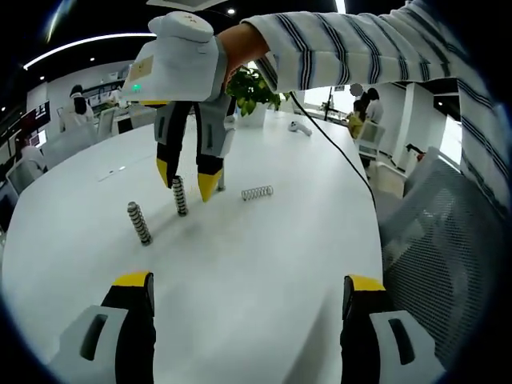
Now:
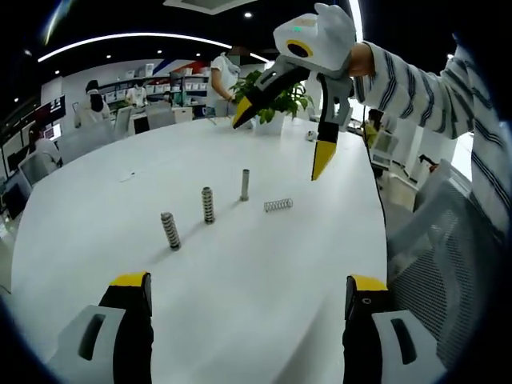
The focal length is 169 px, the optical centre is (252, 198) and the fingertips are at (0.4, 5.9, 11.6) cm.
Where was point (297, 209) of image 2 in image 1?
[278, 197]
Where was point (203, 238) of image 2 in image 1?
[177, 231]
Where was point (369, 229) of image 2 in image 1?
[359, 216]
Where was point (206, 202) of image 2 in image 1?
[177, 191]
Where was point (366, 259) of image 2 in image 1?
[359, 249]
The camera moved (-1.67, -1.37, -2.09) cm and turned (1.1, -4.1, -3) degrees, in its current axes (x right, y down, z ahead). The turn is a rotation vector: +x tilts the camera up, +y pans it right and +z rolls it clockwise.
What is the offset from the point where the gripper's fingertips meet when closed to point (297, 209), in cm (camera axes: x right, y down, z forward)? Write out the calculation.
In image 1: (278, 197)
Lens distortion: small
With the camera's turn undone = (278, 197) rotated by (-1.1, 4.1, 3) degrees = (290, 202)
Parallax in x = 290 - 297 = -7 px, too small to triangulate
Depth by eye ≈ 30.1 cm
Right of the camera ≈ 8.3 cm
Down from the camera ≈ 2.0 cm
From the fingertips = (right, down, depth) - fingertips = (8.3, 2.0, 30.1) - (0.4, 5.9, 11.6) = (7.9, -3.9, 18.5) cm
Is that point where the fingertips would close? no
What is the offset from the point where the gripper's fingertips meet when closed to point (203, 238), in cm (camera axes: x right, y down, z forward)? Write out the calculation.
In image 1: (177, 231)
Lens distortion: too large to triangulate
Depth by eye ≈ 22.8 cm
Right of the camera ≈ -6.9 cm
Down from the camera ≈ 5.5 cm
From the fingertips = (right, down, depth) - fingertips = (-6.9, 5.5, 22.8) - (0.4, 5.9, 11.6) = (-7.3, -0.4, 11.2) cm
Is that point where the fingertips would close? no
